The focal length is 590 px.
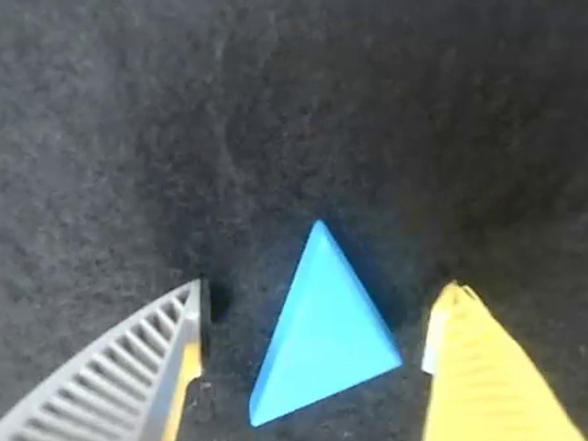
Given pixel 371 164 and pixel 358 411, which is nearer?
pixel 371 164

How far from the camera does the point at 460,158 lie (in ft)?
0.311

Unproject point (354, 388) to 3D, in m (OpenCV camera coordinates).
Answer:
(0.011, 0.031, 0.114)

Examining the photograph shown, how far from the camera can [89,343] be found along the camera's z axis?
105mm

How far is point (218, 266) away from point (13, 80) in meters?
0.043

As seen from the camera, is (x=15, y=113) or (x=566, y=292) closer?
(x=15, y=113)

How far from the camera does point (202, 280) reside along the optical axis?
0.101m

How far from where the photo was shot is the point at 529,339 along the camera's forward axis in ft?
0.372

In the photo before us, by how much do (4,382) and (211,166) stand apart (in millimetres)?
59

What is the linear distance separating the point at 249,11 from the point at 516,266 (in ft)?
0.204

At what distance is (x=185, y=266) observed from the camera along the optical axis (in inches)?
3.89

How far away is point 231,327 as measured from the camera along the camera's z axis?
0.348ft

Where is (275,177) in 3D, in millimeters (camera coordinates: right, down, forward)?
(-3, -7, 92)

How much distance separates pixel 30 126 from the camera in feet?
0.273

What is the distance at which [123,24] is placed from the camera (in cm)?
7.8

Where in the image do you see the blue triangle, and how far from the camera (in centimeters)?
(325,339), 10.5 centimeters
